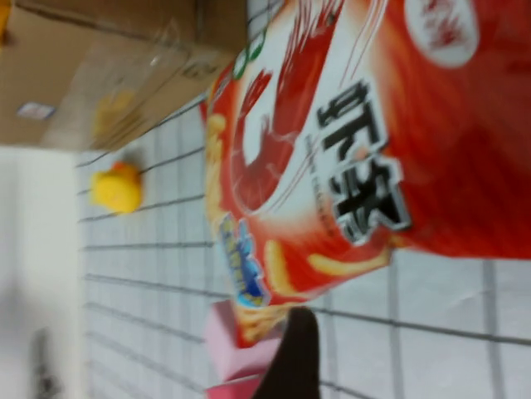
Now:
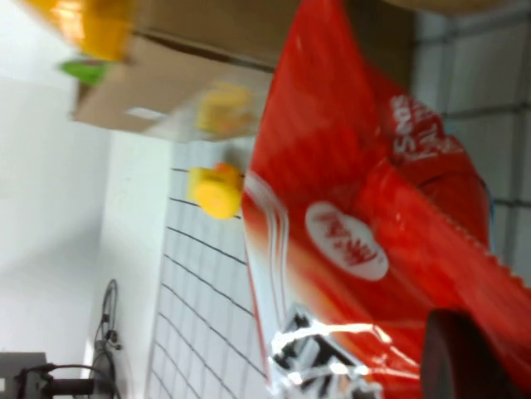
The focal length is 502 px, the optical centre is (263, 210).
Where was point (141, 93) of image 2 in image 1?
[25, 75]
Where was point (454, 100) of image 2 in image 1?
hidden
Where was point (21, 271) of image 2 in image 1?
out of view
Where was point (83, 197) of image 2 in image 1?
out of view
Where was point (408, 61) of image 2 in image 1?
[246, 32]
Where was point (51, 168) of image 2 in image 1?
out of view
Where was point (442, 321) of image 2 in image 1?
on the gripper
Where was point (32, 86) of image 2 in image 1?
out of view
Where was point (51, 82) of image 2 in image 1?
out of view
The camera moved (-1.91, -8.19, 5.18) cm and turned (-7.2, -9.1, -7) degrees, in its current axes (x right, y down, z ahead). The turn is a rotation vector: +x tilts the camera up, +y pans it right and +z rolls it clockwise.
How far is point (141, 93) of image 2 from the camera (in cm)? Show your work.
Match in image 1: (25, 75)
Lens distortion: small
Without the rotation = (25, 75) rotated by (7.2, 9.1, 7) degrees = (130, -9)
Shift in y = -9 - 93 = -102 px
Pixels from centre = -9 - 210 = -219 px
Depth = (focal length * move down - pixels from centre * move ahead) / shift = (502 * (-8.19) - (-219) * 5.18) / (-102) = (-4111.38 - (-1134.42)) / (-102) = -2976.96 / (-102) = 29.2 cm
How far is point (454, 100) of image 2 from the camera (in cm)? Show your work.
Match in image 1: hidden, so can't triangulate
Estimated depth ~ 24.4 cm
